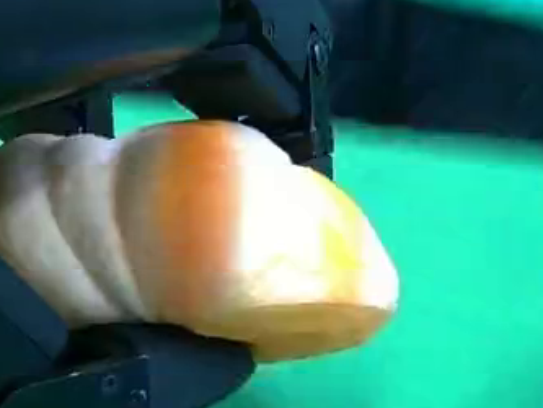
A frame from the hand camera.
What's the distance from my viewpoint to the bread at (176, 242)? About 4.0 in.
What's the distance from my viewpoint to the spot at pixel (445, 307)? About 10.0 in.
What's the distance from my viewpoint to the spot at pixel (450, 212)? About 13.4 in.
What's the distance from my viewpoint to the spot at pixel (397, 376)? About 8.3 in.
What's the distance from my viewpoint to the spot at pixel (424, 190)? About 14.5 in.
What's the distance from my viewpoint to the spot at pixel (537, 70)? About 28.3 in.
